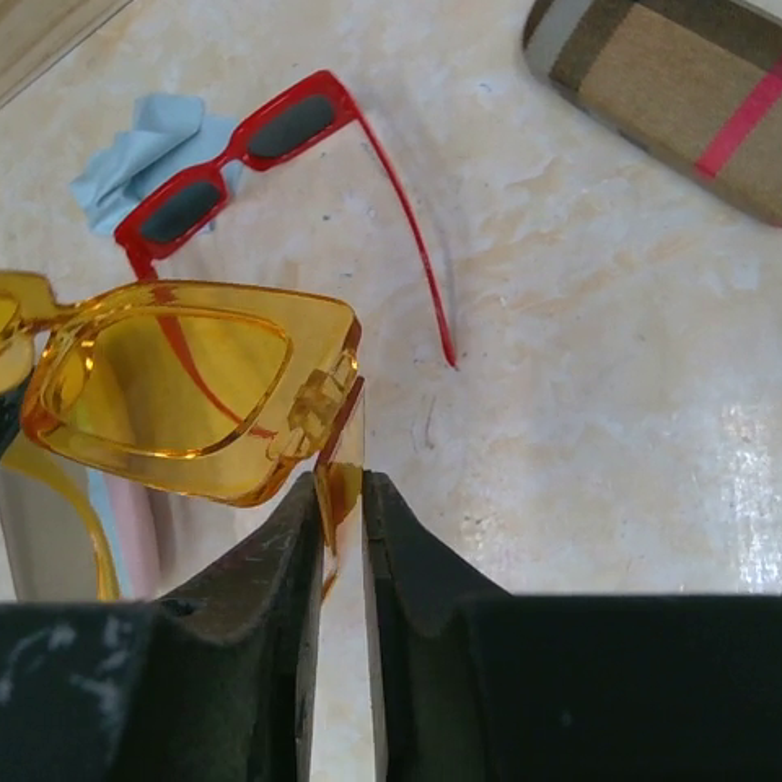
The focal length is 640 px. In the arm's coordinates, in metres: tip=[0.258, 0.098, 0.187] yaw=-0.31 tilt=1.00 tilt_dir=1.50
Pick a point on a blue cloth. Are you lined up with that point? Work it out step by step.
Blue cloth: at (173, 137)
Where the gripper would land, going straight down: (476, 466)
Offset right in the image ≈ -0.166 m
Offset up in the image ≈ 0.185 m
Image right, in the arm's axes = (cos(yaw), sin(yaw)) = (cos(-0.31), sin(-0.31)) = (0.952, -0.305)
Image up, in the arm's axes = (-sin(yaw), cos(yaw)) = (0.305, 0.952)
Move = offset right × image right + offset up × image up = -0.166 × (0.952, -0.305) + 0.185 × (0.305, 0.952) = (-0.102, 0.227) m
New position = tip + move = (0.258, 0.098) + (-0.102, 0.227) = (0.156, 0.325) m
Distance to move = √((-0.102)² + 0.227²) = 0.249 m
Lined up (within 0.02 m)? 0.249 ≥ 0.02, so no
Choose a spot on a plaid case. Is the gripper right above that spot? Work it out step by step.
Plaid case: at (730, 96)
Where the gripper would land, going straight down: (476, 466)
Offset right in the image ≈ 0.110 m
Offset up in the image ≈ 0.146 m
Image right, in the arm's axes = (cos(yaw), sin(yaw)) = (cos(-0.31), sin(-0.31)) = (0.952, -0.305)
Image up, in the arm's axes = (-sin(yaw), cos(yaw)) = (0.305, 0.952)
Move = offset right × image right + offset up × image up = 0.110 × (0.952, -0.305) + 0.146 × (0.305, 0.952) = (0.149, 0.105) m
New position = tip + move = (0.258, 0.098) + (0.149, 0.105) = (0.407, 0.203) m
Distance to move = √(0.149² + 0.105²) = 0.182 m
Lined up (within 0.02 m)? 0.182 ≥ 0.02, so no
